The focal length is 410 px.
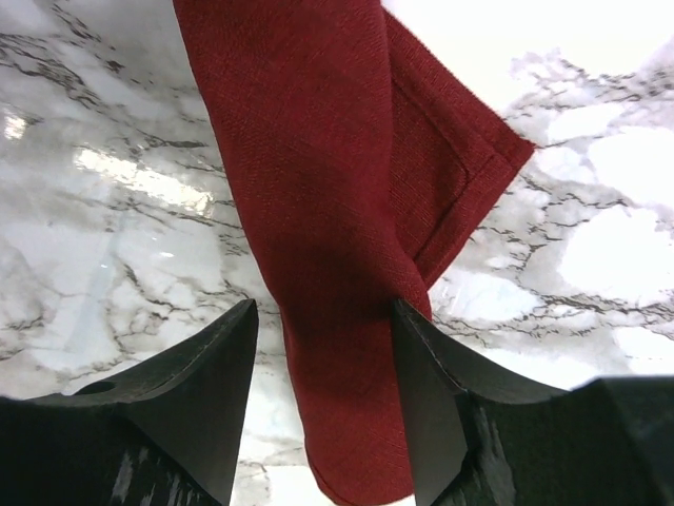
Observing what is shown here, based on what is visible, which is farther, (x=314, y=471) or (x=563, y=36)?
(x=314, y=471)

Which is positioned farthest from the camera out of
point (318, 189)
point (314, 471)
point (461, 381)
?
point (314, 471)

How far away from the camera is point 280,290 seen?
0.152 m

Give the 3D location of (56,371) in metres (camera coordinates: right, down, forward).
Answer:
(-0.126, 0.052, 0.182)

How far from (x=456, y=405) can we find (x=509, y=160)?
0.120 metres

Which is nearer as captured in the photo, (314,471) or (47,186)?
(47,186)

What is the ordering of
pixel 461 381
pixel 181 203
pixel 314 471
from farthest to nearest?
pixel 314 471, pixel 181 203, pixel 461 381

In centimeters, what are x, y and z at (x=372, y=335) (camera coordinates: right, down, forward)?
(1.2, 3.0, 15.6)

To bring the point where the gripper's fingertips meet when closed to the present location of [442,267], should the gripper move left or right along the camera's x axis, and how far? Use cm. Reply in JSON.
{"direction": "right", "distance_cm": 4.9}

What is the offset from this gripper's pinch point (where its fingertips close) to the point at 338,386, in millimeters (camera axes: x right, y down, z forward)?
(6, 32, 13)

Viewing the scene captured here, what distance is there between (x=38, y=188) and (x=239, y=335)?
3.90 inches

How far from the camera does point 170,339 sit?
7.12 inches

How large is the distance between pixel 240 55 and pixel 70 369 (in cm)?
15.5

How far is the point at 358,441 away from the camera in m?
0.168

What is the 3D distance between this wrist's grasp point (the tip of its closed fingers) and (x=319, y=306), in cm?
0.4

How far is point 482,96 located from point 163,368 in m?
0.138

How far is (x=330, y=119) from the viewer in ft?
0.437

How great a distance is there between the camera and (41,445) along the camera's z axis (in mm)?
47

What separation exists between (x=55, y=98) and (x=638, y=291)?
0.253m

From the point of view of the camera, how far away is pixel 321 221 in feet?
0.461

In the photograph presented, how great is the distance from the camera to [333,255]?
0.145 metres

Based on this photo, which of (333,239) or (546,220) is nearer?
(333,239)

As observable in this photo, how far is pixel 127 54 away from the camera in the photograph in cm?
13.7

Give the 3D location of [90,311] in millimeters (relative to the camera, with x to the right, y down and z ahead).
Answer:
(-105, 24, 172)

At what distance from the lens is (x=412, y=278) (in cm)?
15.5

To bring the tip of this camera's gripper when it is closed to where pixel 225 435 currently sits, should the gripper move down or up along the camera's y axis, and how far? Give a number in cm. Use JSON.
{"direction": "down", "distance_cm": 2.8}

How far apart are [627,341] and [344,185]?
168 millimetres
